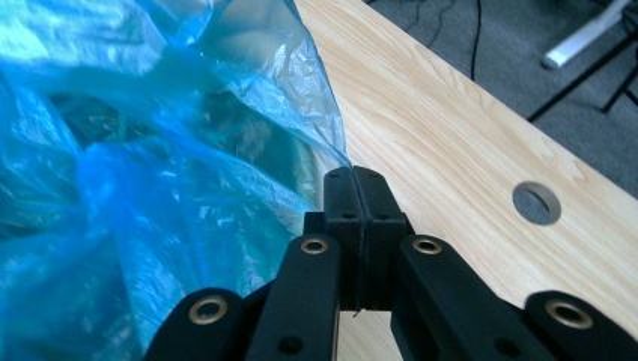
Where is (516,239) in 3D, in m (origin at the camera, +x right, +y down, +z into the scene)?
(0.195, 0.057, 0.318)

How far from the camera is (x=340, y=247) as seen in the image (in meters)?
0.081

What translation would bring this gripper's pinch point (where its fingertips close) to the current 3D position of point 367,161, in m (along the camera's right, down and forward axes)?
(0.045, -0.029, 0.239)

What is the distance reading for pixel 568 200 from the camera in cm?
33.9

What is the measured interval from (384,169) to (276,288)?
30.0cm

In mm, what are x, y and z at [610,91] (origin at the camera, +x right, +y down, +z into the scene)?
(1112, -344, 1232)

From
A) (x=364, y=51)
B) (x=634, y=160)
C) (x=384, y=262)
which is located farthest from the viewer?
(x=634, y=160)

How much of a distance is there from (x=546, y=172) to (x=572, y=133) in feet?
3.359

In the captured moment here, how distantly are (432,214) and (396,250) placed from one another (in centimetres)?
26.9

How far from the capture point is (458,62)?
4.165ft

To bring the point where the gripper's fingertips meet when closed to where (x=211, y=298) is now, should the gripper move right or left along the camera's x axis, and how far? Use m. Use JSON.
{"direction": "left", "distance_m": 0.029}

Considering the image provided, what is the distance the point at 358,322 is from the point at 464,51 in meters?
1.321

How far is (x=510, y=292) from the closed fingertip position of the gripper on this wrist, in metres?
0.265

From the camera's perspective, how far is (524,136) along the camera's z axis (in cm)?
37.4

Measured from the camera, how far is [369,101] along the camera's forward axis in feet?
1.275

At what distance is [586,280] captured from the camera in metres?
0.302

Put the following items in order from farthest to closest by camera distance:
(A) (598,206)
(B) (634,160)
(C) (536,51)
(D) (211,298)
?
(C) (536,51), (B) (634,160), (A) (598,206), (D) (211,298)

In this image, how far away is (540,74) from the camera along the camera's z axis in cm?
126.0

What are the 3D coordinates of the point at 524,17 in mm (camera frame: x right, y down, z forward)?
(900, -715, 1409)

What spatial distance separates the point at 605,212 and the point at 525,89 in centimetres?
107.8

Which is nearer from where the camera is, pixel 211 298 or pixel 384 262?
pixel 211 298

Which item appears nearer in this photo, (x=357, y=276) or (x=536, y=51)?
(x=357, y=276)

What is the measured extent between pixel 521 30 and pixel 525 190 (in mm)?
1372

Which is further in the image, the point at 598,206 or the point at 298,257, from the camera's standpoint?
the point at 598,206

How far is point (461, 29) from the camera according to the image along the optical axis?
4.456 feet

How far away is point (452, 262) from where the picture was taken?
0.220 feet

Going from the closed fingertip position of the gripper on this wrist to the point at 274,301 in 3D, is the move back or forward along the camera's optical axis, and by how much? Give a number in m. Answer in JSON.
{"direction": "back", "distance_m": 0.055}
